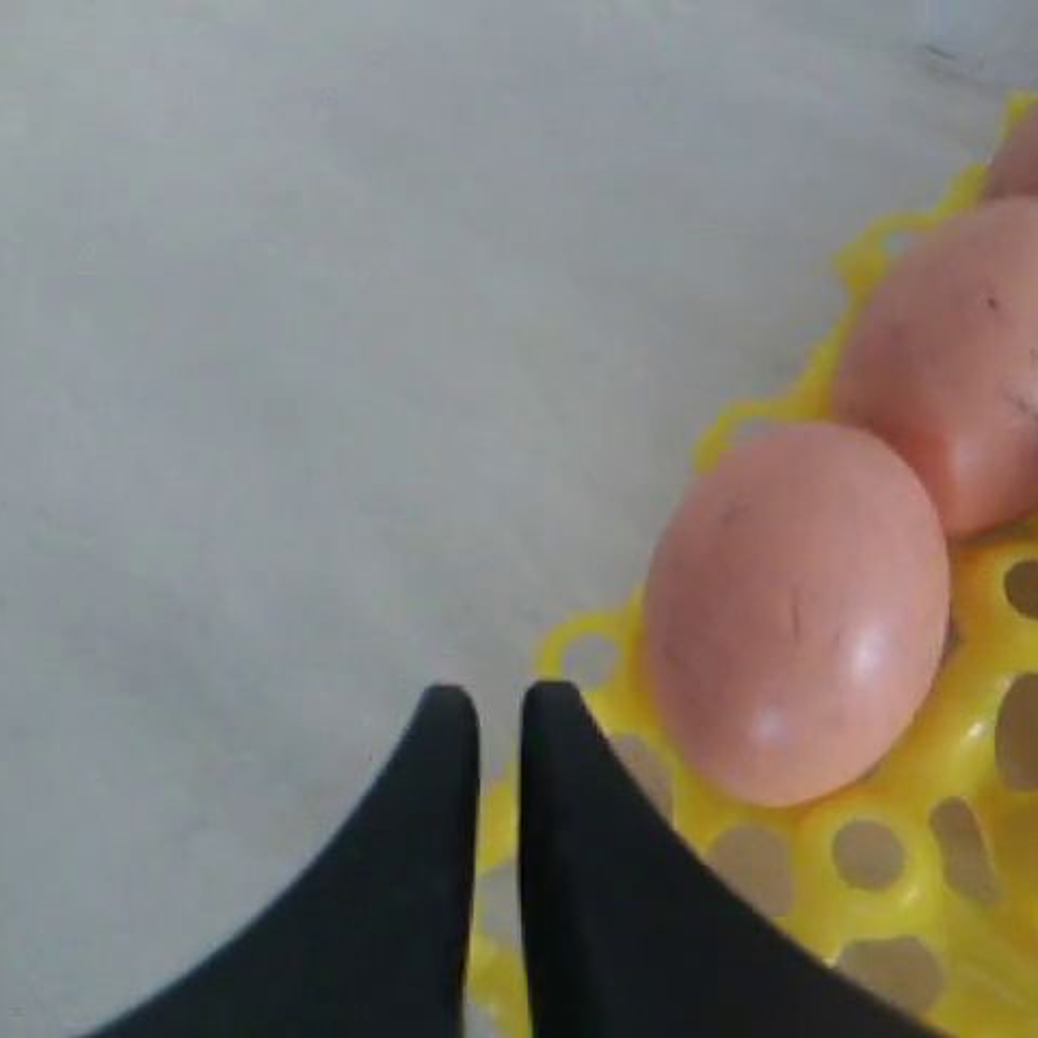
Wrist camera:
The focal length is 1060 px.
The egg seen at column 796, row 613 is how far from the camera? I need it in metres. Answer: Roughly 0.144 metres.
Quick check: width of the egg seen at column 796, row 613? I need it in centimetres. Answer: Around 4.2 centimetres across.
